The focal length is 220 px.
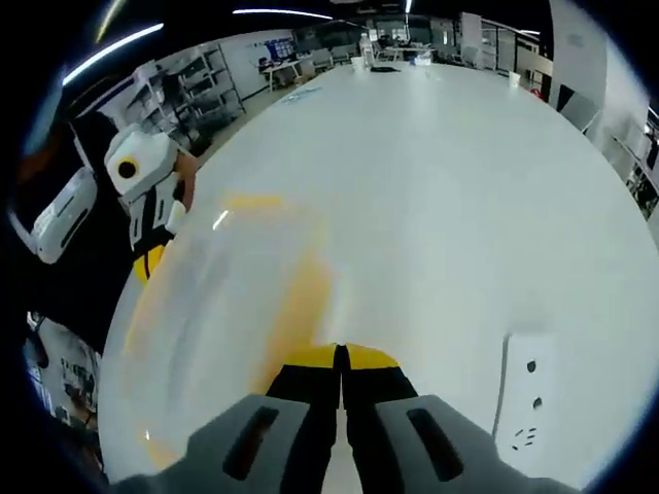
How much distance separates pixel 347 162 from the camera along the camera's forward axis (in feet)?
0.968

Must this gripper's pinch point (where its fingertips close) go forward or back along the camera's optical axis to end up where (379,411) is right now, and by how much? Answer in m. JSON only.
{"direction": "back", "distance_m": 0.076}

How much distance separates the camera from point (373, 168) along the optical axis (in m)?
0.275

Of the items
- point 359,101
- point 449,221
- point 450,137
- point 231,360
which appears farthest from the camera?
point 359,101

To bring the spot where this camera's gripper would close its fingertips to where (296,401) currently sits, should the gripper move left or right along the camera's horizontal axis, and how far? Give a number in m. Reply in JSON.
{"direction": "left", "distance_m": 0.026}

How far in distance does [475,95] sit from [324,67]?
6.108m

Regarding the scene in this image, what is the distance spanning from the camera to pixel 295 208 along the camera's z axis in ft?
0.841

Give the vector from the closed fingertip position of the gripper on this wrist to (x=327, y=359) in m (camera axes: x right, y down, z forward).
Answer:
(-0.018, -0.006, -0.038)

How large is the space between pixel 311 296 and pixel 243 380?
3.90 inches

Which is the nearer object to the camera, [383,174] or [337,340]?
[337,340]

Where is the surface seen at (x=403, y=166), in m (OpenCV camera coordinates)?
(0.082, -0.114, 0.268)

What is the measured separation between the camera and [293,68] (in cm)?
403.4

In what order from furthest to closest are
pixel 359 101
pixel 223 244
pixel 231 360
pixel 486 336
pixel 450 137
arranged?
pixel 359 101 → pixel 450 137 → pixel 223 244 → pixel 231 360 → pixel 486 336

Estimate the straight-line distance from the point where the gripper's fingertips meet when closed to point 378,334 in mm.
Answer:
34

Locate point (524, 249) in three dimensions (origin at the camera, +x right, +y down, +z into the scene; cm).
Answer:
(18.7, -0.2, 16.5)

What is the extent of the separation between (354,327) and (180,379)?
0.197m

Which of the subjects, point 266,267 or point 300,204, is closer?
point 266,267

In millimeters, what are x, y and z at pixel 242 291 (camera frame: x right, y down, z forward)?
(-101, 41, 201)

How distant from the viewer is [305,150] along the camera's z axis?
13.46 inches

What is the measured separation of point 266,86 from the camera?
15.010 ft

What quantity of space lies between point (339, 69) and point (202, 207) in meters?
1.259

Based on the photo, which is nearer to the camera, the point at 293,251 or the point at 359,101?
the point at 293,251

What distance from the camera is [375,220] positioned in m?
0.221

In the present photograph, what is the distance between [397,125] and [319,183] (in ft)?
0.697

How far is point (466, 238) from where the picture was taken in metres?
0.188

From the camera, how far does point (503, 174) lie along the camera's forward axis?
23.1 centimetres

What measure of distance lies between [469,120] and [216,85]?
198.11 inches
